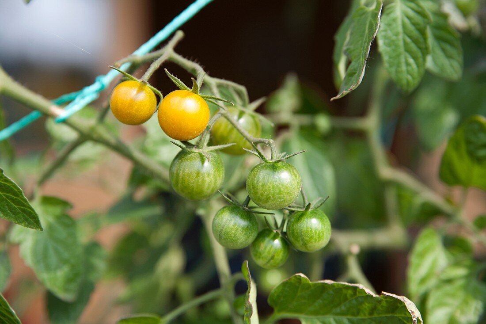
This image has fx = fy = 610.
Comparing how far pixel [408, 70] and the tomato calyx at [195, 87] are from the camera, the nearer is the tomato calyx at [195, 87].
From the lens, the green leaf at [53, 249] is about 14.7 in away.
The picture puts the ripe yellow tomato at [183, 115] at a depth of 10.4 in.
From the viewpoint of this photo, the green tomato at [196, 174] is 11.1 in away.
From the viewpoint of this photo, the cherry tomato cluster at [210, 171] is 11.2 in away.
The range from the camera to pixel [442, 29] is 14.2 in.
